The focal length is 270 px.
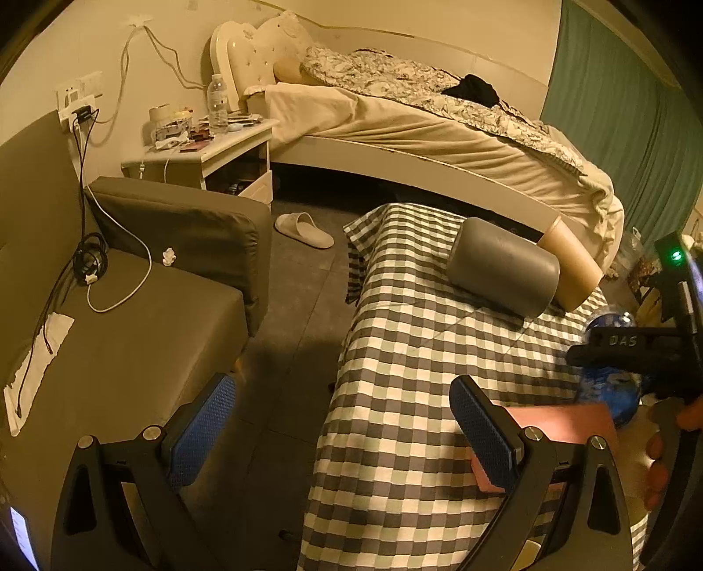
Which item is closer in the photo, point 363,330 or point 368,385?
point 368,385

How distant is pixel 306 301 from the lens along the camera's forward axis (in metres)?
0.879

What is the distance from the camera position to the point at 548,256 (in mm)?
191

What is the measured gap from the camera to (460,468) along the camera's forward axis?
0.448ft

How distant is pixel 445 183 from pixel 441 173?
4.9 cm

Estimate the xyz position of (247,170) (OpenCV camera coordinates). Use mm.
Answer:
(-382, -530, 960)

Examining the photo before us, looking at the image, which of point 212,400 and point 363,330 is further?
point 363,330

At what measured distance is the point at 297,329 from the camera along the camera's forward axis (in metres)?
0.808

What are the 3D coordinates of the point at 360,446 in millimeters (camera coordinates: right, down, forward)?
(11, 87, 145)

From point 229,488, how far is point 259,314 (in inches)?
16.94

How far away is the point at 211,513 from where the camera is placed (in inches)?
16.78

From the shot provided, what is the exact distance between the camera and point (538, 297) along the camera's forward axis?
0.626 feet

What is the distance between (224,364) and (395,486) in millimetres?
451

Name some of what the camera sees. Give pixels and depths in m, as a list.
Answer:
- cluttered nightstand (210, 145): 0.596 m
- bed (439, 128): 0.831 m
- brown sofa (131, 330): 0.387 m

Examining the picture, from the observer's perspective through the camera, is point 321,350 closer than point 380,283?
No

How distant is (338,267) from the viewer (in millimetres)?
1005

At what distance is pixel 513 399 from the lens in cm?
17.2

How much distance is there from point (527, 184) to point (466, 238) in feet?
3.415
